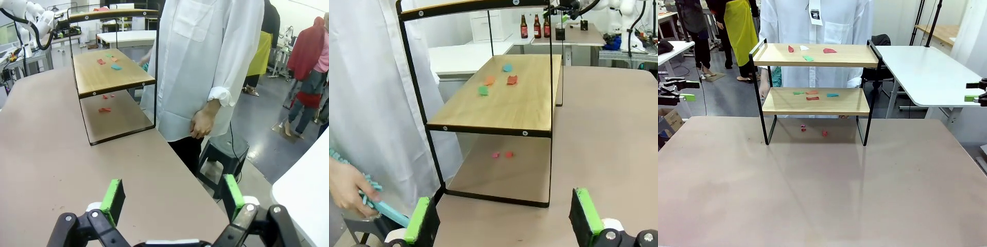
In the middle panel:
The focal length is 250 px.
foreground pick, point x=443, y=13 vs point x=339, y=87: point x=443, y=13
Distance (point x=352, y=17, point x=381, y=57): 11.2 centimetres
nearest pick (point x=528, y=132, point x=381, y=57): point x=528, y=132
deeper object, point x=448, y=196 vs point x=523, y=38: point x=523, y=38
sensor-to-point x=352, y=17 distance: 43.2 centimetres
